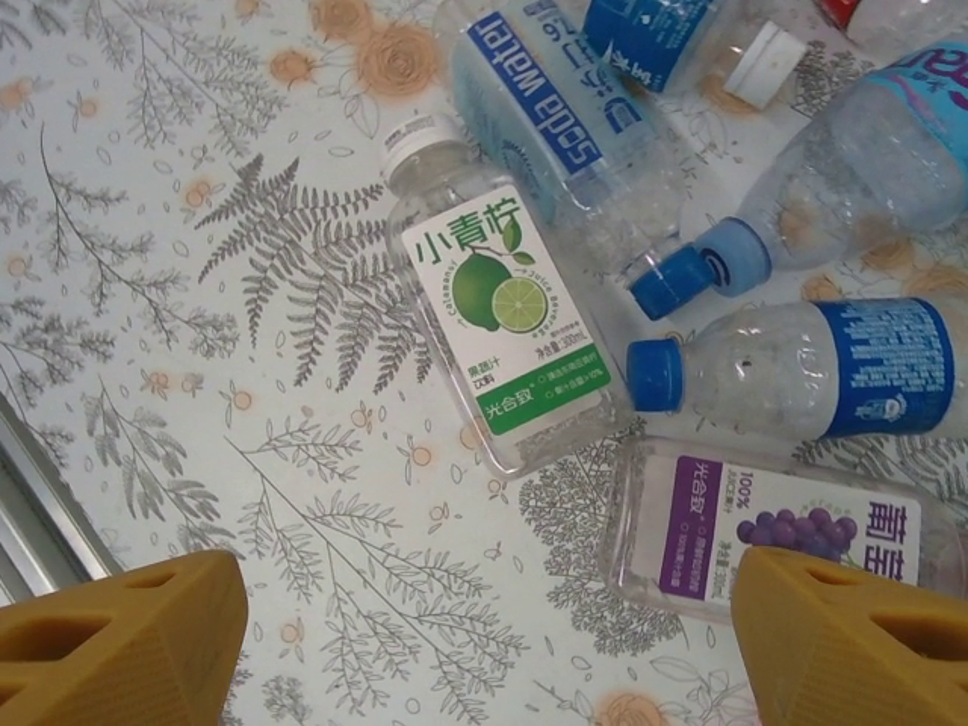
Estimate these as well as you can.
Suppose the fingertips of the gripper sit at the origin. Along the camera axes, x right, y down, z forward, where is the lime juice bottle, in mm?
15, -34, 142
